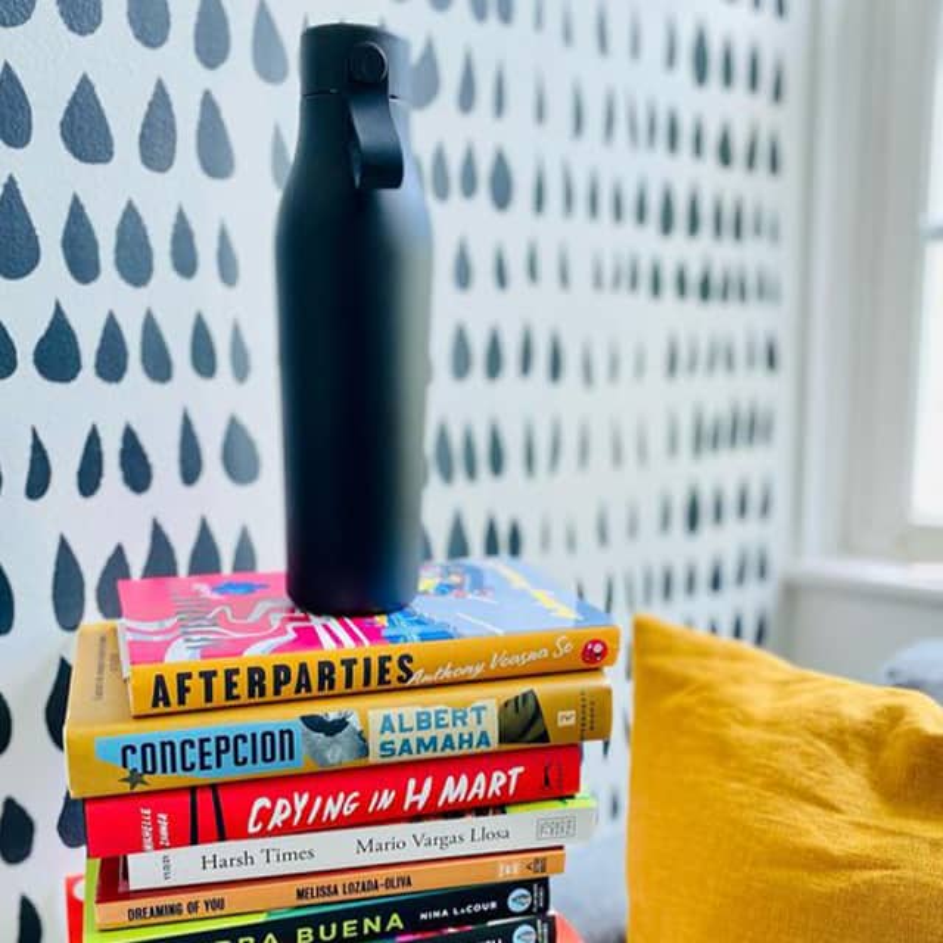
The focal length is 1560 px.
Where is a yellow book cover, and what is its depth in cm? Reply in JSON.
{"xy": [308, 725], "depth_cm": 65.8}
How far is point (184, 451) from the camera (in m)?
0.80
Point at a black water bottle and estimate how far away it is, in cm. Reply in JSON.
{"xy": [355, 329], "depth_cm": 68.8}
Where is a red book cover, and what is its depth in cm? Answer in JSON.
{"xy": [324, 802], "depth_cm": 66.6}
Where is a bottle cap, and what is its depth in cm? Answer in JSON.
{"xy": [354, 61], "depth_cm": 67.8}
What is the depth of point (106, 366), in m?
0.78
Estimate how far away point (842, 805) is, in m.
0.71
